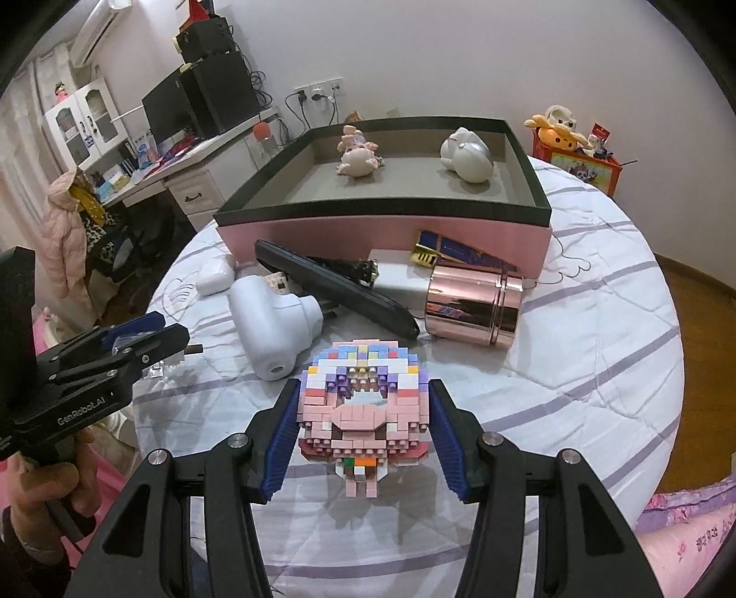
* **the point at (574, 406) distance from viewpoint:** 4.8 inches
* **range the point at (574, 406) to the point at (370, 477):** 4.8 inches
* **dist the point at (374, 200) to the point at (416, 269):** 2.2 inches
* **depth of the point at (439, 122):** 11.9 inches
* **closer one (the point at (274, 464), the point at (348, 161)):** the point at (274, 464)
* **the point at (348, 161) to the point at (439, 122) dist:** 5.5 inches
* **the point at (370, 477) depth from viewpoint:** 3.7 inches
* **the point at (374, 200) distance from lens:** 7.1 inches
